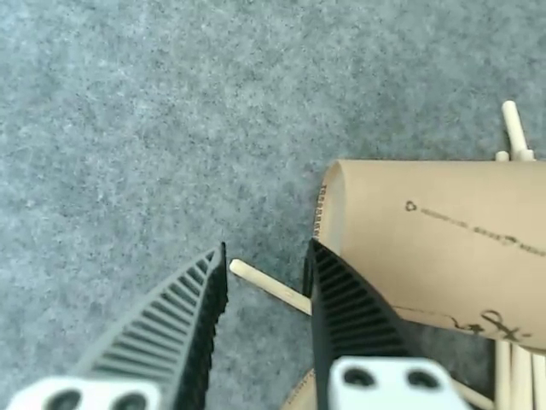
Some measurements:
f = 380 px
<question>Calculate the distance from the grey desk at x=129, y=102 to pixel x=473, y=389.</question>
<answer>0.193m</answer>
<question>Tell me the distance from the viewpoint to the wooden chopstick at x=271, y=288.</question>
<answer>0.157m</answer>
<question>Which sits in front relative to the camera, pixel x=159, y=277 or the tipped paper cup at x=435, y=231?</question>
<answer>the tipped paper cup at x=435, y=231</answer>
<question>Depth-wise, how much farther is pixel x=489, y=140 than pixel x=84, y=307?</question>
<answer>0.034m</answer>
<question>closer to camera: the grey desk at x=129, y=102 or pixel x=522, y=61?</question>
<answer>the grey desk at x=129, y=102</answer>
